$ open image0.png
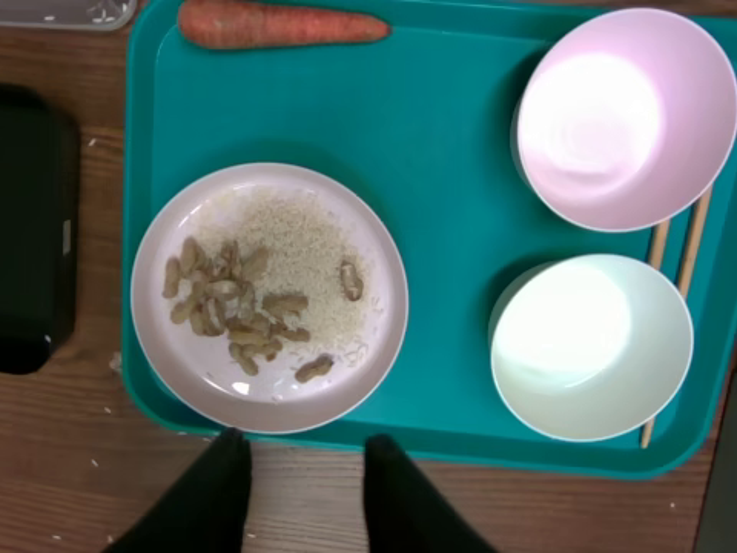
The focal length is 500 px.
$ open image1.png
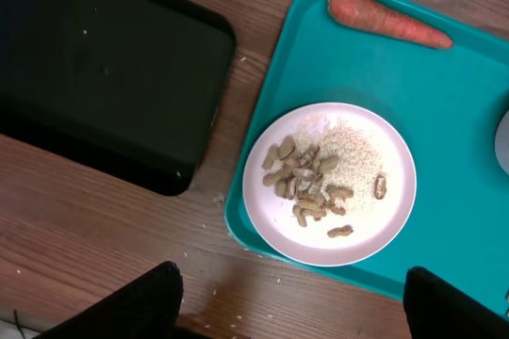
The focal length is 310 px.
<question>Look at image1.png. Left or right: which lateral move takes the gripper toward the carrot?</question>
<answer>Right</answer>
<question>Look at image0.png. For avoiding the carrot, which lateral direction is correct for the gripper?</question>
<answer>Right</answer>
